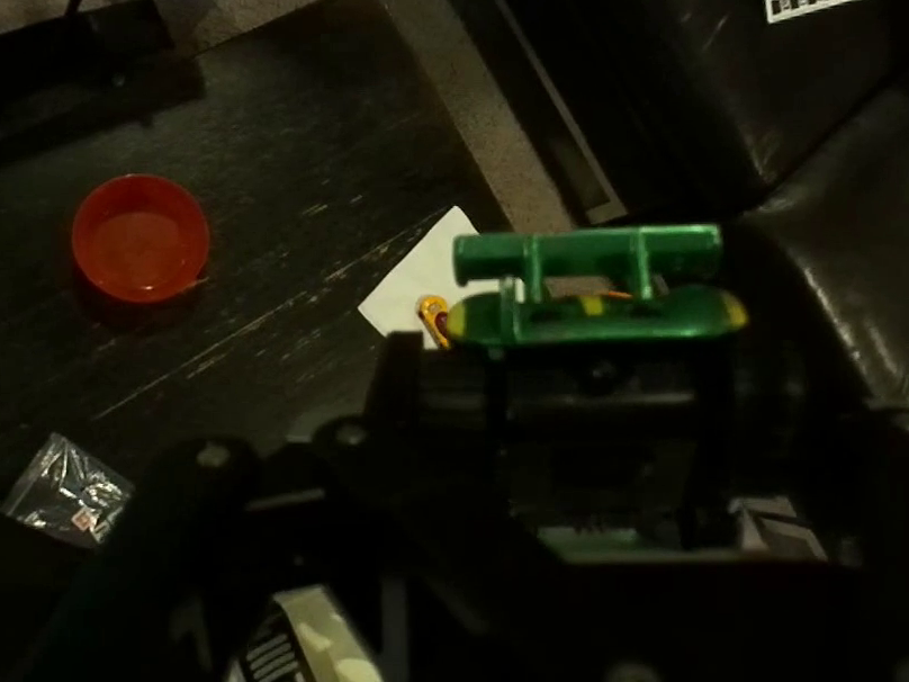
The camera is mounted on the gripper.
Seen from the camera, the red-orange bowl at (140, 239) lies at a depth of 81.3 cm.
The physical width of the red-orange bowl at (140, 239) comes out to 12.5 cm.
